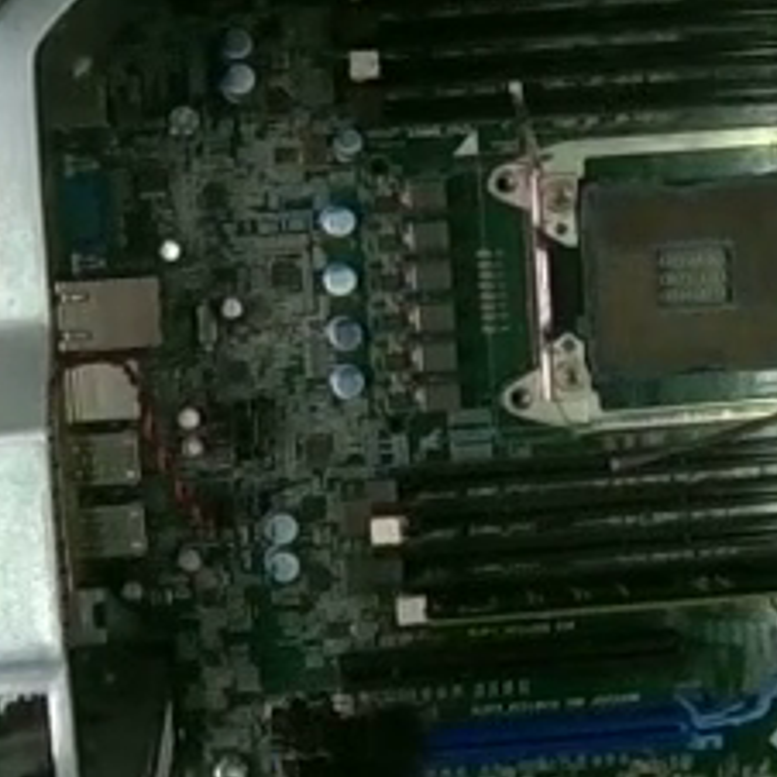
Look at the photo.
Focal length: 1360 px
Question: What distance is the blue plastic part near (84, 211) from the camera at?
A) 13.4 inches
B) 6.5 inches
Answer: A

